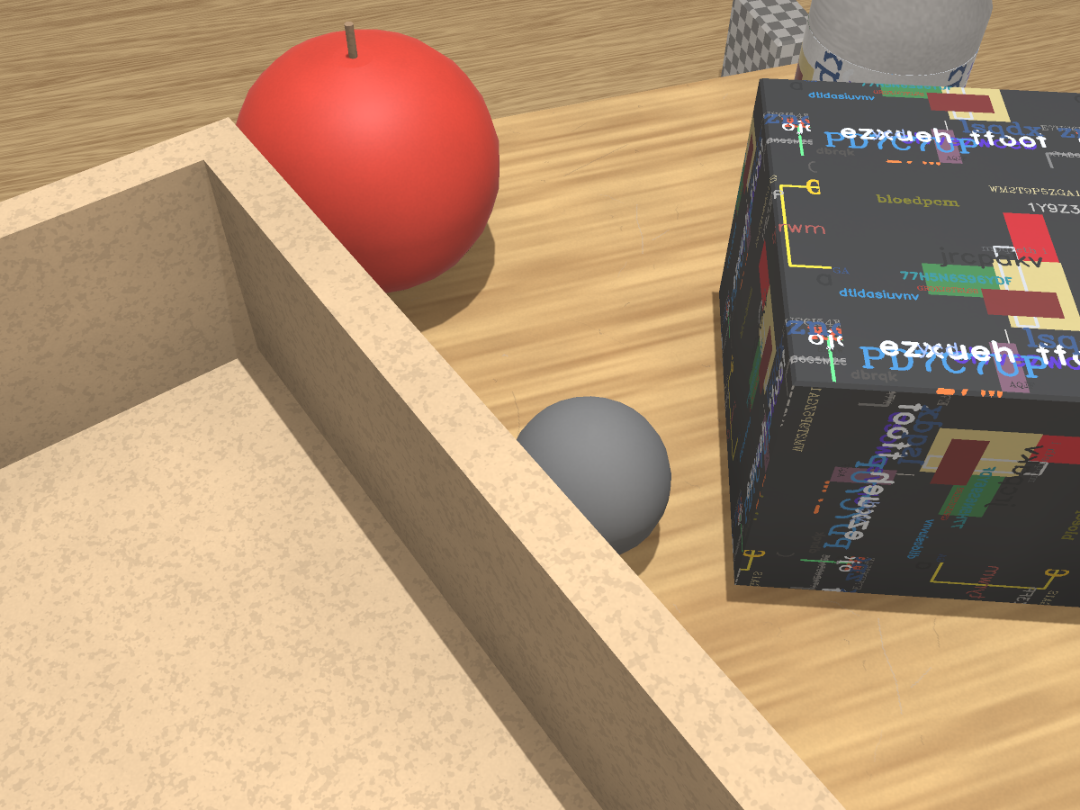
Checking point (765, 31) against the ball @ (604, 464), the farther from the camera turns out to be point (765, 31).
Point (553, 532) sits 20.4 cm from the camera.
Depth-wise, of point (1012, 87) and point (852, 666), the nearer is point (852, 666).
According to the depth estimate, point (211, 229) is 29.2 cm from the camera.
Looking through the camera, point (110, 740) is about 25.1 cm away.
